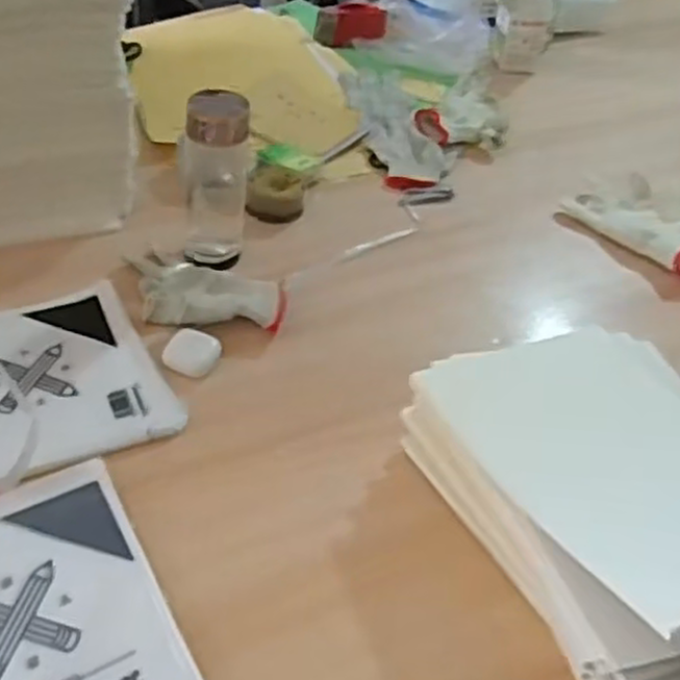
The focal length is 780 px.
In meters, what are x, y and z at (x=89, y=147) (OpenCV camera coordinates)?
(-0.266, -0.204, 0.790)

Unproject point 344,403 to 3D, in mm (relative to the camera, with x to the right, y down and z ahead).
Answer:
(2, 57, 732)

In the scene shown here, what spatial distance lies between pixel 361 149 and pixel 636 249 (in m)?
0.351

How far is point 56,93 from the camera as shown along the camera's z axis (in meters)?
0.726

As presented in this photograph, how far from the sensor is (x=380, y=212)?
95.7cm

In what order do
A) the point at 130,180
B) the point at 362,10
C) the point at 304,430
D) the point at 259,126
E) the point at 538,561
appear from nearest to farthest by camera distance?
the point at 538,561 → the point at 304,430 → the point at 130,180 → the point at 259,126 → the point at 362,10

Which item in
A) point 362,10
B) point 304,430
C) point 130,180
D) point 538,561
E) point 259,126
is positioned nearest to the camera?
point 538,561

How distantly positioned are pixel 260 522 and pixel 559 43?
1.017 metres

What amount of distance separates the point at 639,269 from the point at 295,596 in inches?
21.88

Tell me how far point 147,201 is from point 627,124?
0.681 m

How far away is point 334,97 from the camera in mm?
1116

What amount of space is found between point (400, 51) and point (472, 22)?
135 millimetres

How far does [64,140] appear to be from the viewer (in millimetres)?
773

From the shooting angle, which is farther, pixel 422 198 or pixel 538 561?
pixel 422 198

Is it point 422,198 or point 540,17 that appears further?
point 540,17

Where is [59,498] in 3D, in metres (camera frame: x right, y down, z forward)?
(-0.222, 0.126, 0.606)

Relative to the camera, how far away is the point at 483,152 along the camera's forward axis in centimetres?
106.6

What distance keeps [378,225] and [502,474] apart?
42.0 cm

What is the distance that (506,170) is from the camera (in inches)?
41.16

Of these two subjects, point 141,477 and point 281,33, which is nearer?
point 141,477

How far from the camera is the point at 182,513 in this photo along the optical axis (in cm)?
61.9

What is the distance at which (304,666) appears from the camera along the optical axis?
55.7 centimetres

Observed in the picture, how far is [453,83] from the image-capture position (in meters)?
1.148
